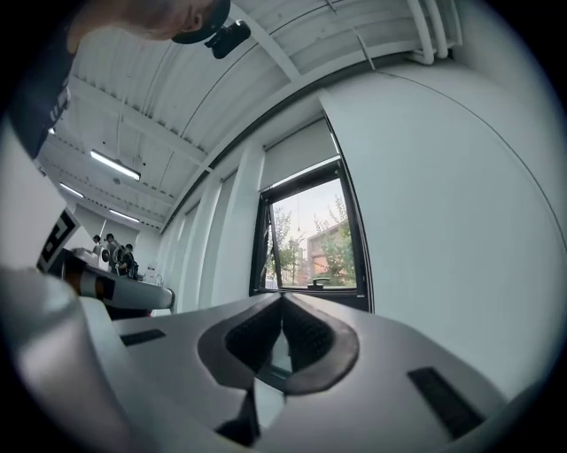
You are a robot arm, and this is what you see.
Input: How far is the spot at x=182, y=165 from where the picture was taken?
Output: The depth is 1.957 m.
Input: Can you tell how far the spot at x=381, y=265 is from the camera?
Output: 0.309 m from the camera.
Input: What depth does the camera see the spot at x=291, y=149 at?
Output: The depth is 1.148 m.
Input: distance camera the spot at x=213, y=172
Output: Looks like 1.849 m.
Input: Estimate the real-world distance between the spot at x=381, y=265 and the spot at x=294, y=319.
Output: It's about 0.337 m.
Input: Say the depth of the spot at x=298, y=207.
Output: That's 1.063 m.
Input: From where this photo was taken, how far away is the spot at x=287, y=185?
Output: It's 1.048 m away.
